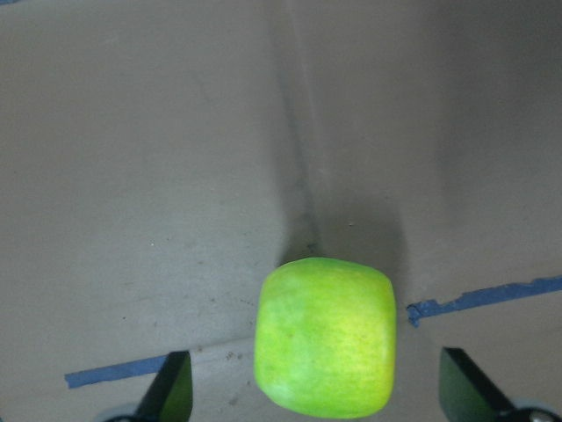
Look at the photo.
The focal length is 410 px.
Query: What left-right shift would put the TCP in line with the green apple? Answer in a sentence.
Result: To line the gripper up with the green apple, it needs to move 6 millimetres right.
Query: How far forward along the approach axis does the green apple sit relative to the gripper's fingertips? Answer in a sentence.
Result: The fingertips would draw even with the green apple after a forward move of 18 millimetres.
